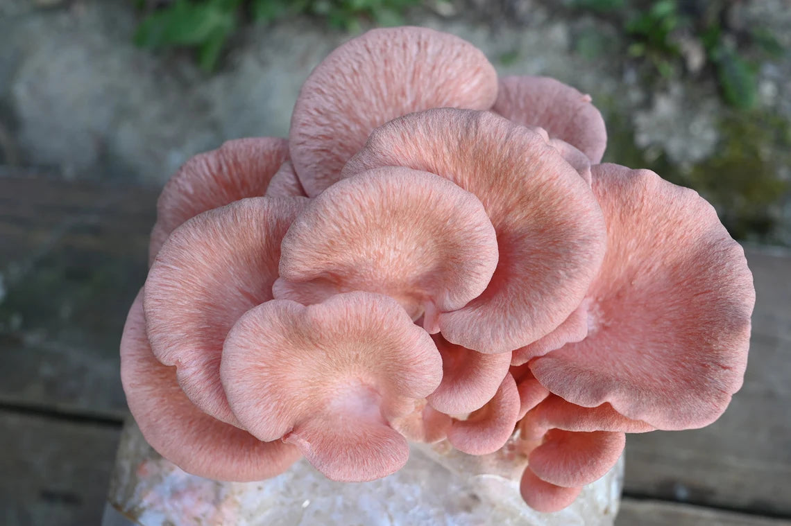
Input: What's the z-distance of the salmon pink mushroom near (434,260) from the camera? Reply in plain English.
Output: Along the camera's viewing axis, the salmon pink mushroom near (434,260) is 0.27 m out.
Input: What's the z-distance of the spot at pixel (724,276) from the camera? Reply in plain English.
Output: Along the camera's viewing axis, the spot at pixel (724,276) is 0.27 m out.
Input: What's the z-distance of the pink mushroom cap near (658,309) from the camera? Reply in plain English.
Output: Along the camera's viewing axis, the pink mushroom cap near (658,309) is 0.29 m out.
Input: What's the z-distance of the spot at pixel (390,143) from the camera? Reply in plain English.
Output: Along the camera's viewing axis, the spot at pixel (390,143) is 0.26 m out.
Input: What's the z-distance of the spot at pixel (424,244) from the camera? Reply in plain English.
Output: Along the camera's viewing axis, the spot at pixel (424,244) is 0.26 m out.
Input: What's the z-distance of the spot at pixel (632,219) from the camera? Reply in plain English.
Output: Along the camera's viewing axis, the spot at pixel (632,219) is 0.28 m out.
